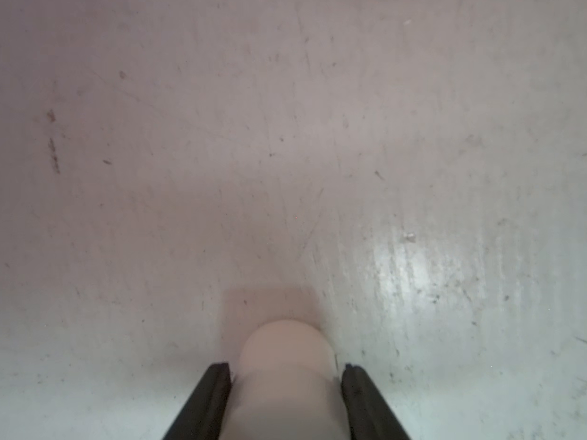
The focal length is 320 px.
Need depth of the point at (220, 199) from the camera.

approx. 10cm

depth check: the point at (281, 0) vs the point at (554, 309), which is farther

the point at (554, 309)

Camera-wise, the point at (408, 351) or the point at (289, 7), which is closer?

the point at (289, 7)

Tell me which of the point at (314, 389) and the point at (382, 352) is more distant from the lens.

the point at (382, 352)

